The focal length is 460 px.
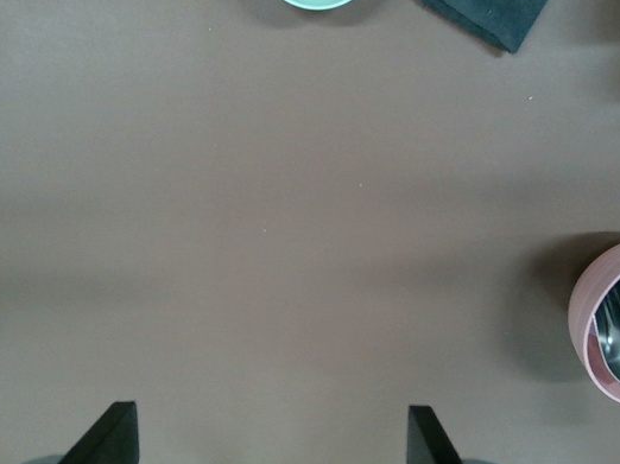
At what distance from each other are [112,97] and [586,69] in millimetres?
489

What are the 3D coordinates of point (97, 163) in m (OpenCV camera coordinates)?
(-0.228, -0.074, 0.494)

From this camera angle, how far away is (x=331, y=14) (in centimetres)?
45.7

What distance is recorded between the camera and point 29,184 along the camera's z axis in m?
0.500

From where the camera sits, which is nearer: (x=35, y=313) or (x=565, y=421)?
(x=35, y=313)

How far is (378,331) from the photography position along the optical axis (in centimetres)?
56.1

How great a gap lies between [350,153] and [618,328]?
354mm

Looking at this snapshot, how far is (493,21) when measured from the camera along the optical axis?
0.448 m

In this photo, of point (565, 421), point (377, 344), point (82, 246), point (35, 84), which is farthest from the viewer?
point (565, 421)

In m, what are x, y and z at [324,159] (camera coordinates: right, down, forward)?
(0.016, -0.078, 0.498)

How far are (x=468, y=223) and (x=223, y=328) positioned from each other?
1.027ft

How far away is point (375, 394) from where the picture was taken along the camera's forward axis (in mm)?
588

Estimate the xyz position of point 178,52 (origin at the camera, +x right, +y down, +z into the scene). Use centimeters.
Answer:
(-13.2, -18.0, 46.5)

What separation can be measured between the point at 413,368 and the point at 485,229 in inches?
7.71

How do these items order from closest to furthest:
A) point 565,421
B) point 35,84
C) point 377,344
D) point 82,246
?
point 35,84, point 82,246, point 377,344, point 565,421

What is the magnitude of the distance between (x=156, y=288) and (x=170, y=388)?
5.50 inches

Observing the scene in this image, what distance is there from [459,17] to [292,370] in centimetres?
43.6

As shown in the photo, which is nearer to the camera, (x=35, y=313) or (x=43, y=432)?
(x=35, y=313)

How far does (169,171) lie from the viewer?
498 millimetres

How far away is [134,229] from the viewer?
51.7 cm

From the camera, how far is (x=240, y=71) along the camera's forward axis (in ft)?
1.545

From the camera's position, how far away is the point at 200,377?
1.890 feet

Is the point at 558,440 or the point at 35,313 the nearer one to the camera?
the point at 35,313
